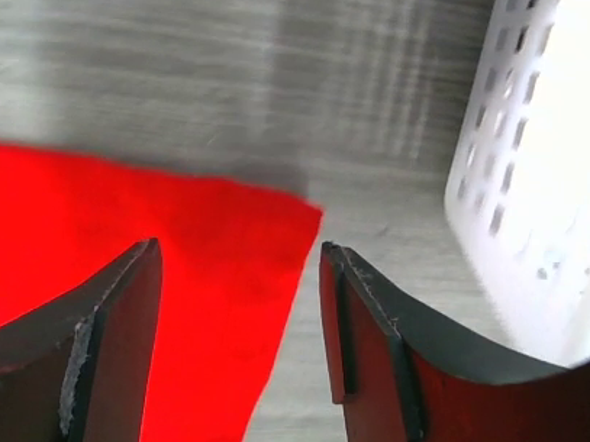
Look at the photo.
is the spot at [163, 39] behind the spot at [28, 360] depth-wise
Yep.

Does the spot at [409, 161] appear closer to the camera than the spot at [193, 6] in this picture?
Nope.

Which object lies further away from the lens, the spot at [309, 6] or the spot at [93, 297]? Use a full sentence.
Between the spot at [309, 6] and the spot at [93, 297], the more distant from the lens is the spot at [309, 6].

